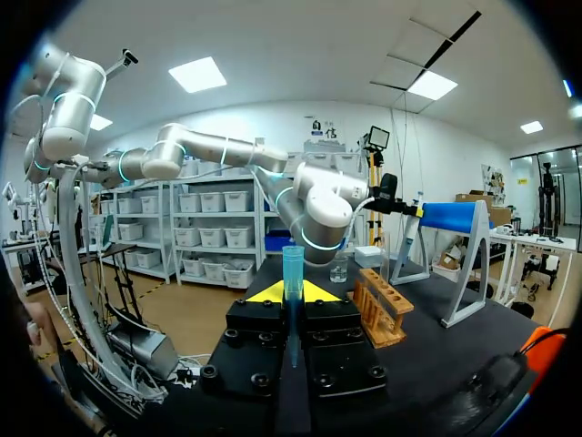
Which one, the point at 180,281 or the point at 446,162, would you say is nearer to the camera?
the point at 180,281

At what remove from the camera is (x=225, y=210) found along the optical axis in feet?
7.267

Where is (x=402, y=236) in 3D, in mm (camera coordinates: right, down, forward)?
(1638, 356, 2585)

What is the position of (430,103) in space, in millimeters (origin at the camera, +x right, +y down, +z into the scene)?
(2175, -1754, 2119)

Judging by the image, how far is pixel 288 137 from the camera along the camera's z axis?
2586 mm

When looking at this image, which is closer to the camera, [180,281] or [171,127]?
[171,127]

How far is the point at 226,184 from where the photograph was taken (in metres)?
2.498

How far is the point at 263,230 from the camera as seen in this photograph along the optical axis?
6.869 ft

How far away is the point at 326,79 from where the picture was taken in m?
2.026

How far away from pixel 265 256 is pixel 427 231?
2382 millimetres

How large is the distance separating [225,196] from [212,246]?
0.619 metres

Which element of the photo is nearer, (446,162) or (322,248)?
(322,248)

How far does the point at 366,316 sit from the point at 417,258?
9.632ft

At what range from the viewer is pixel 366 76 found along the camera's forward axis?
1.844m

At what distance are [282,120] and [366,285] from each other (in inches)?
104.28

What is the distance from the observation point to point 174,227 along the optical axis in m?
2.150

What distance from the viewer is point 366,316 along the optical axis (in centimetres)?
36.2

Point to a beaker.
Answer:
(338, 266)
